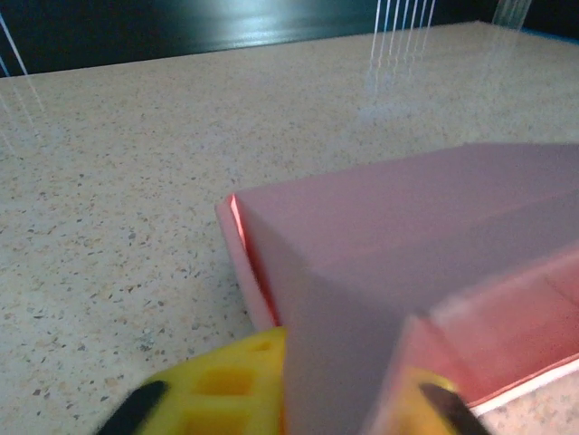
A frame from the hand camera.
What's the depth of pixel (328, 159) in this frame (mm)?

262 mm

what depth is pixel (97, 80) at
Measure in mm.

401 mm

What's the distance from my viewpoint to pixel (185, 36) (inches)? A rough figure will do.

18 in

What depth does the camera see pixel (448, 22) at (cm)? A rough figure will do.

62 cm

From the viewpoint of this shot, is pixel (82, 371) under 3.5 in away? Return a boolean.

false

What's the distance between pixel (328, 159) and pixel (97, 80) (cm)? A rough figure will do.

31 cm

